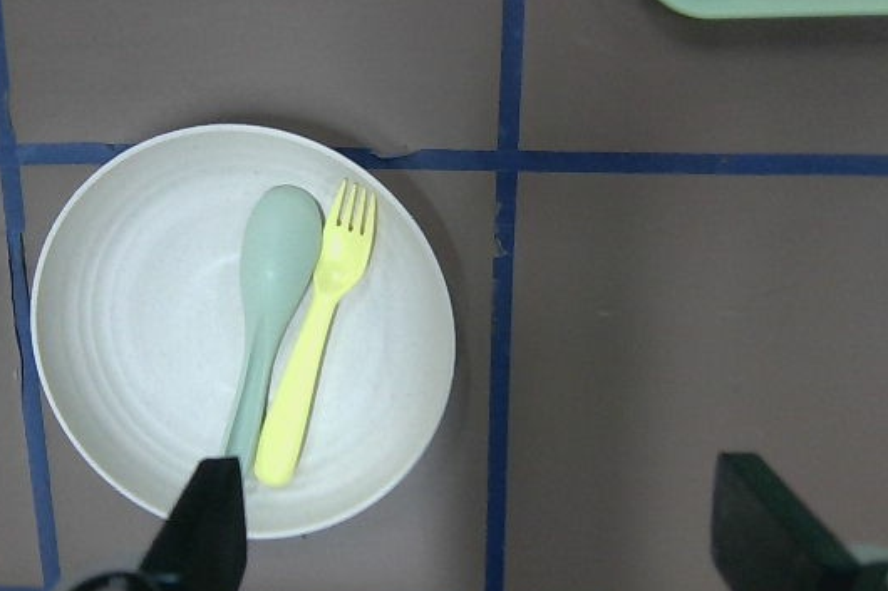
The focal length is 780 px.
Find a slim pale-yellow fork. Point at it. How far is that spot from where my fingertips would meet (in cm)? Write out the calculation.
Where the fingertips would meet: at (477, 473), depth ≈ 15.9 cm
Slim pale-yellow fork: at (352, 215), depth ≈ 36.6 cm
Ahead = object depth - fingertip depth = 36.6 - 15.9 = 20.7 cm
Right of the fingertips ≈ -4.3 cm
Down from the fingertips ≈ -7.1 cm
Distance = √(ahead² + right² + down²) = √(20.7² + (-4.3)² + (-7.1)²) = 22.3 cm
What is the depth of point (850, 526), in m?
0.402
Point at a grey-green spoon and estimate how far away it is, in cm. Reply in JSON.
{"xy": [282, 235], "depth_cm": 36.4}
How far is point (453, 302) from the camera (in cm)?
38.4
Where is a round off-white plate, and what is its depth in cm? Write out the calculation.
Pixel: (136, 312)
Opposite edges: (34, 280), (452, 377)
Span in pixels = √((452 - 34)² + (377 - 280)²) = 429 px
True span ≈ 19.6 cm
Distance from the camera = focal length · true span / span in pixels = 780 · 19.6 / 429 = 35.6 cm
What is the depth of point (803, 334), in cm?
38.0
